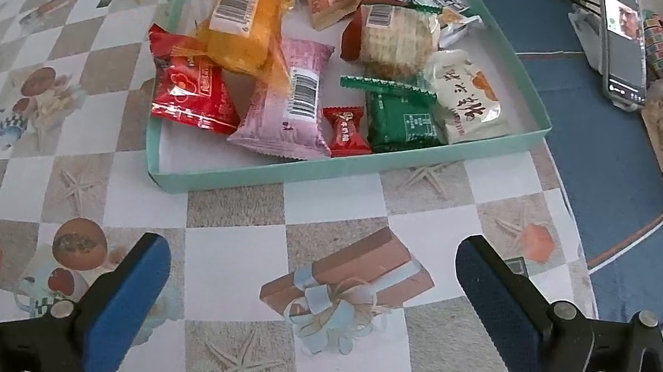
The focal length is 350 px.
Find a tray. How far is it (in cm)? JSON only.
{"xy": [187, 158], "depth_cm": 23.5}
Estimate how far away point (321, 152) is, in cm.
21.9
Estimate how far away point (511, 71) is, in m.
0.263
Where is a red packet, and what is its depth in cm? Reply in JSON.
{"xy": [349, 140], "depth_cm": 22.6}
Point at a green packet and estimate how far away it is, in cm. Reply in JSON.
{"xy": [399, 110], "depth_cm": 22.4}
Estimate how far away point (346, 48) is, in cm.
26.8
